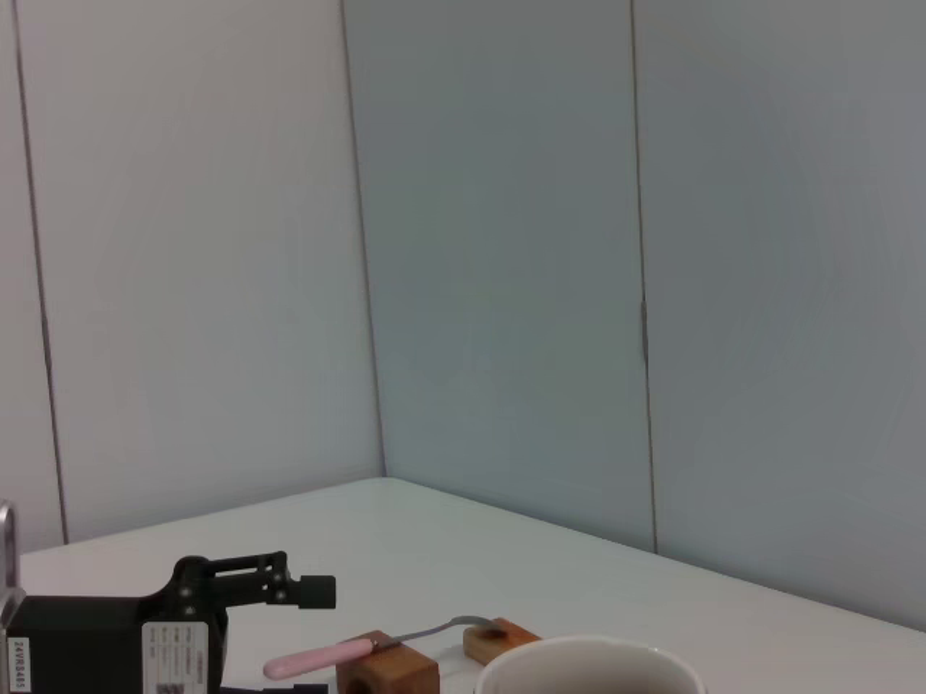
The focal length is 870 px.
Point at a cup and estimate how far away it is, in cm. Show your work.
Position in the image: (570, 664)
Edge pixels: (488, 665), (689, 665)
Apparent span = 689 - 488 = 201 px
Actual span: about 7.0 cm
Distance from the camera = focal length * actual span / apparent span = 870 * 7.0 / 201 = 30.3 cm
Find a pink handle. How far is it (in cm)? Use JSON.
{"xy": [291, 665], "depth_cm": 44.3}
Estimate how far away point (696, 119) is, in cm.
62.5
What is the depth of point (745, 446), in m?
0.626
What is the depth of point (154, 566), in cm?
72.8
